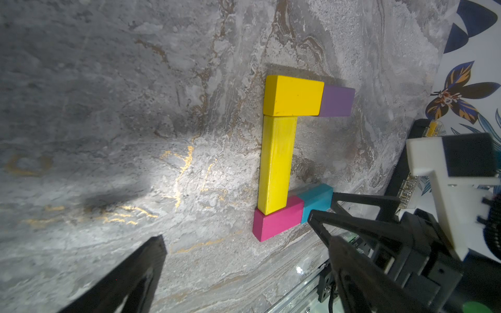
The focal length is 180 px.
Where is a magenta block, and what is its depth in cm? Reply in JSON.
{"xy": [272, 224], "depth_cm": 17.8}
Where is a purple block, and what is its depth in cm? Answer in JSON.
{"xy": [338, 97], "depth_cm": 18.3}
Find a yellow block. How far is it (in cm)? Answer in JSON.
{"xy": [293, 96], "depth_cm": 14.7}
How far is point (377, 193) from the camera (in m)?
0.383
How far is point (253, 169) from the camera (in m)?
0.164
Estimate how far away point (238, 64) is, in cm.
12.9
